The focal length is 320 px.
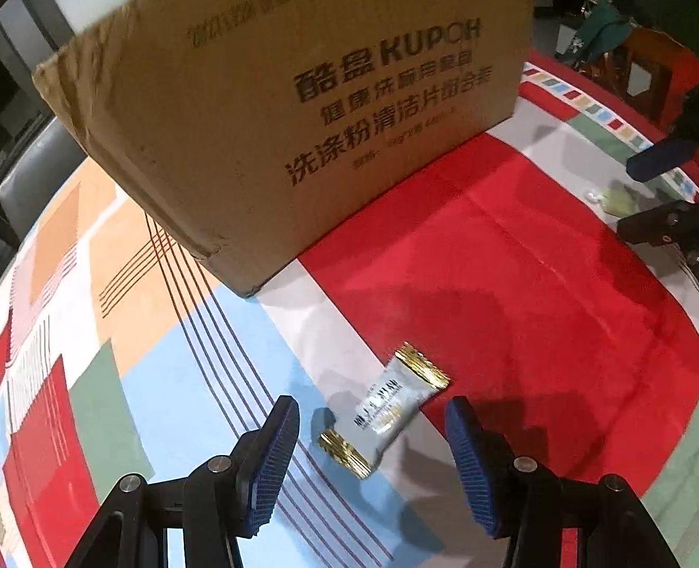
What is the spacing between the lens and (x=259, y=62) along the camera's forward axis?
0.272ft

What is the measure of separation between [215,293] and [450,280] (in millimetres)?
131

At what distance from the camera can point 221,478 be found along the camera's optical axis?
0.067 meters

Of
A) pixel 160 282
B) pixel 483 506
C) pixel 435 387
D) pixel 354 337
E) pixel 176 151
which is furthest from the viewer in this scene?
pixel 160 282

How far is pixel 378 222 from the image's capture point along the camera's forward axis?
0.581ft

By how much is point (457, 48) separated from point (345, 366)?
0.166 metres

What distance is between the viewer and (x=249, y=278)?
15.9cm

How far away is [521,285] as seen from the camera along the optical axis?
0.477 ft

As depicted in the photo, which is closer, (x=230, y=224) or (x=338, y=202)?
(x=230, y=224)

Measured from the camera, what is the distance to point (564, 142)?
18.5 centimetres

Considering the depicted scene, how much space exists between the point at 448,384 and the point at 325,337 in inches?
2.44

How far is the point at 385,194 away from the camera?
0.185 metres

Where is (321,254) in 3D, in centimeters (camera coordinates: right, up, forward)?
(-1.5, 1.6, 17.5)

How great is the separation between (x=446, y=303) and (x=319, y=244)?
7.6cm

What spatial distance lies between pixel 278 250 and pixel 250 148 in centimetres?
6.2

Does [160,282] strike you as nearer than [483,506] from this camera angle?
No

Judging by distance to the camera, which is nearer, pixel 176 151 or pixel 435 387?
pixel 176 151

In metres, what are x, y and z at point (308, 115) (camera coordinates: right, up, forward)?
(-0.016, 0.065, 0.111)

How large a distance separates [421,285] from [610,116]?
26.0 centimetres

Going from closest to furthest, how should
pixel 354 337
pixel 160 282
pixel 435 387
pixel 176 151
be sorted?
pixel 176 151, pixel 435 387, pixel 354 337, pixel 160 282

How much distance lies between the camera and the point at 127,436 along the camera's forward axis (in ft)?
0.494

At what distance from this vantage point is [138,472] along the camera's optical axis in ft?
0.457

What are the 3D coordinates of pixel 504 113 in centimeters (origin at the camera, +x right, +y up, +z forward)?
(10.8, 12.7, 19.1)
